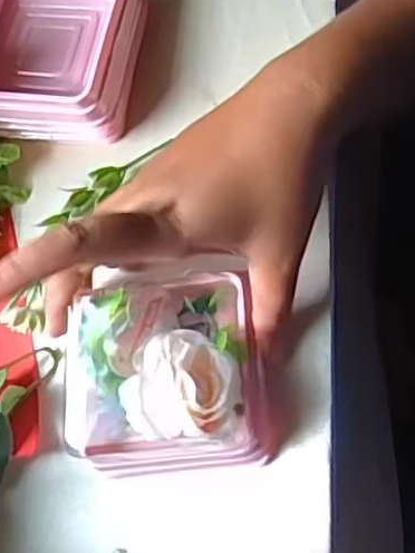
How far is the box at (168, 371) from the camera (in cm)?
32.3
